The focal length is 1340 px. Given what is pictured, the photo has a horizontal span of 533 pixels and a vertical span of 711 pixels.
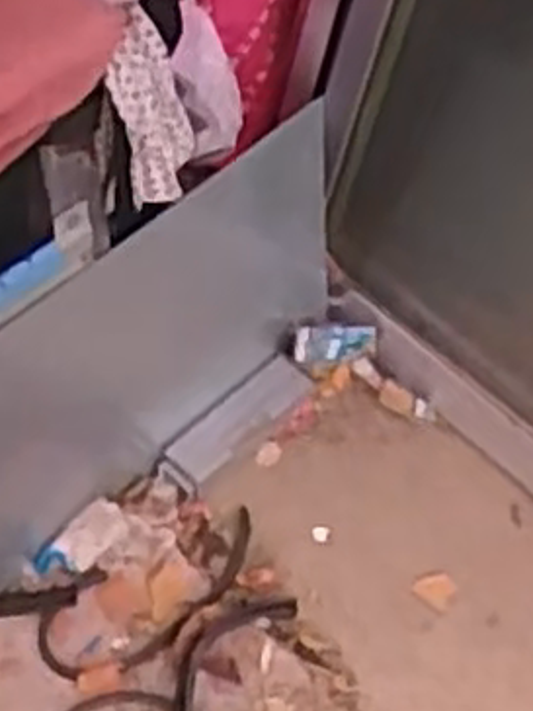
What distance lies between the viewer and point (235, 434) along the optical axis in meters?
1.634

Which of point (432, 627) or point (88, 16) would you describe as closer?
point (88, 16)

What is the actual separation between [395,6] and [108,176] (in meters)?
0.477

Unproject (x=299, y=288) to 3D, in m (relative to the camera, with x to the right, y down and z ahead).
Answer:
(0.042, -0.085, 1.694)

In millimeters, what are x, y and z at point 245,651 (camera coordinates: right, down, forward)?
(-25, 315, 1497)

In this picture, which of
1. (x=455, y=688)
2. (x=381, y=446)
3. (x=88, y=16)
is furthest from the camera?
(x=381, y=446)

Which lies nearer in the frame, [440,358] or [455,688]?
[455,688]

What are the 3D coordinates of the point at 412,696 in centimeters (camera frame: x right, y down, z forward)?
(15.4, 35.9, 150.6)

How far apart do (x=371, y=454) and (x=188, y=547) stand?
0.253m

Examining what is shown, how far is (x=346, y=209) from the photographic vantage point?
1790 mm

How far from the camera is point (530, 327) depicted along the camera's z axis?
1988 millimetres

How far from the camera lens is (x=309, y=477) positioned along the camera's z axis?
1632 mm

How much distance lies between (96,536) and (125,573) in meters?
0.055

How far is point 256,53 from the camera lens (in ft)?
5.669

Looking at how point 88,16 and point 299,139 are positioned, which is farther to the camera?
point 299,139

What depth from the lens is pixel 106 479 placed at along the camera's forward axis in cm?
161.8

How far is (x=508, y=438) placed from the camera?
1649 millimetres

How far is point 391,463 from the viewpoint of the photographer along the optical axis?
1649mm

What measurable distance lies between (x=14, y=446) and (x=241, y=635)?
364mm

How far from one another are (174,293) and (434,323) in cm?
33.0

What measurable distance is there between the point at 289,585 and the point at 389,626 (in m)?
0.118

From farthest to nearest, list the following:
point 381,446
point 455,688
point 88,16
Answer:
point 381,446 > point 455,688 > point 88,16

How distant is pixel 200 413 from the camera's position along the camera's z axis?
5.430 ft
